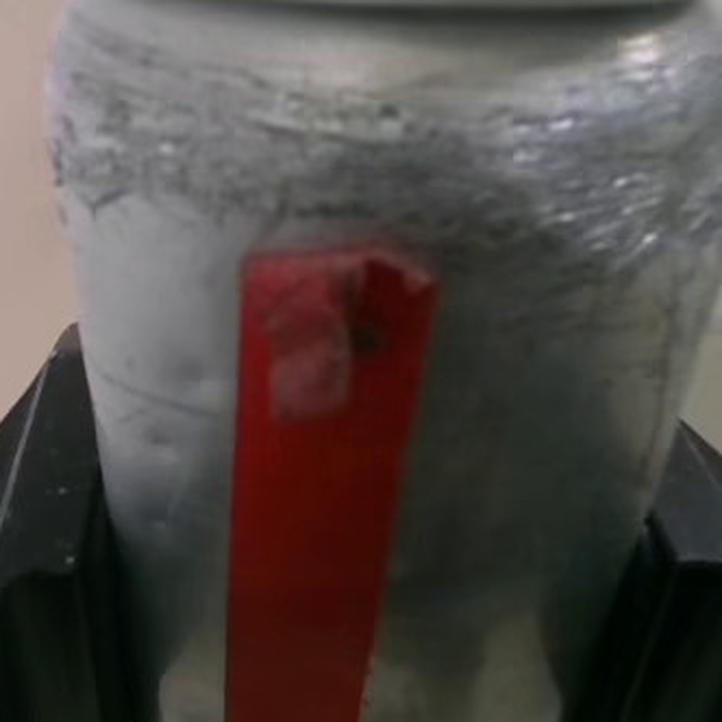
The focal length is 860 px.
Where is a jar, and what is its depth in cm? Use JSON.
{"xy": [449, 120], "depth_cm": 5.2}
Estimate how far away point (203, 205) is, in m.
0.055
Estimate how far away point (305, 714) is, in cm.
6.3
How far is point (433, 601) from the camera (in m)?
0.058
